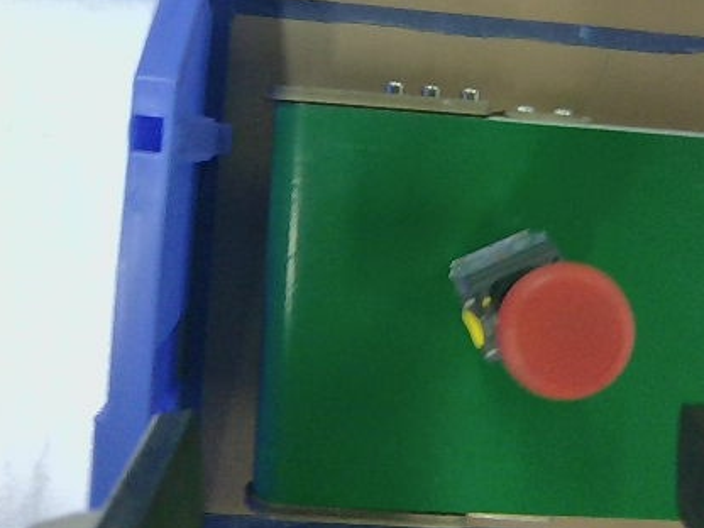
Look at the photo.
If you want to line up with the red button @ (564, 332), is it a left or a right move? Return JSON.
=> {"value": "right"}
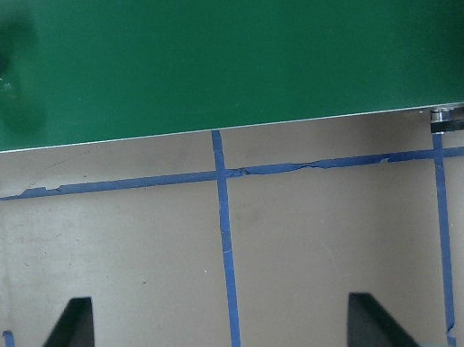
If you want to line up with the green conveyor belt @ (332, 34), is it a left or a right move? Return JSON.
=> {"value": "right"}
